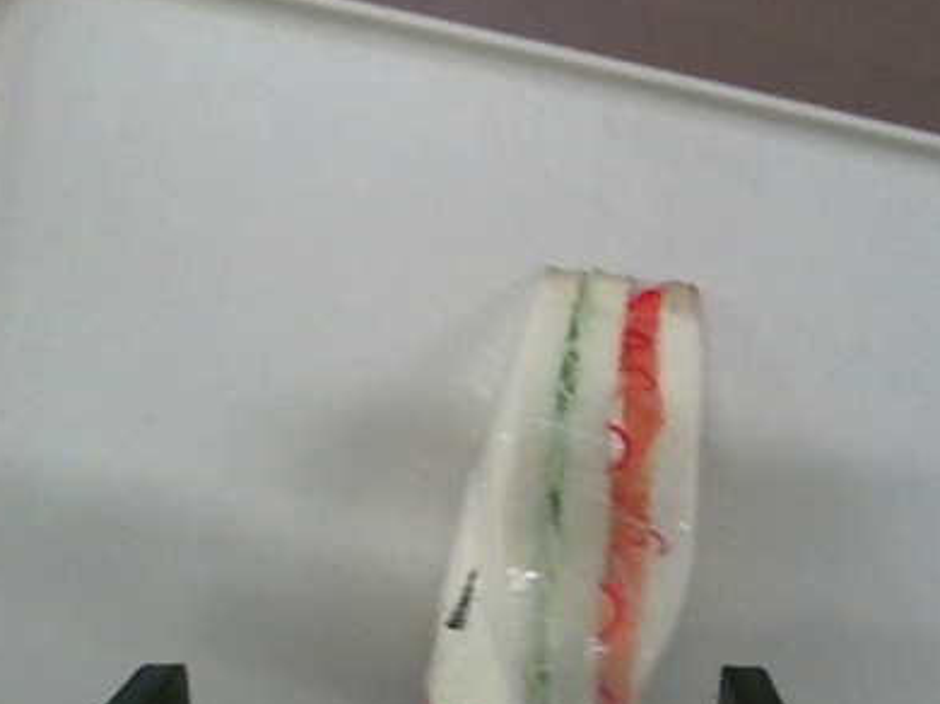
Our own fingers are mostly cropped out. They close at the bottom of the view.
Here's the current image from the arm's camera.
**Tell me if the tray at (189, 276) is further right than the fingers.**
no

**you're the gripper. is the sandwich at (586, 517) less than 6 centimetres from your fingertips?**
no

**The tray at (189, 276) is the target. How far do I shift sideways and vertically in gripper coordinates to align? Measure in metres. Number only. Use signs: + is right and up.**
(-0.088, 0.065)

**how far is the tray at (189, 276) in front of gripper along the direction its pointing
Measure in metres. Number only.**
0.124

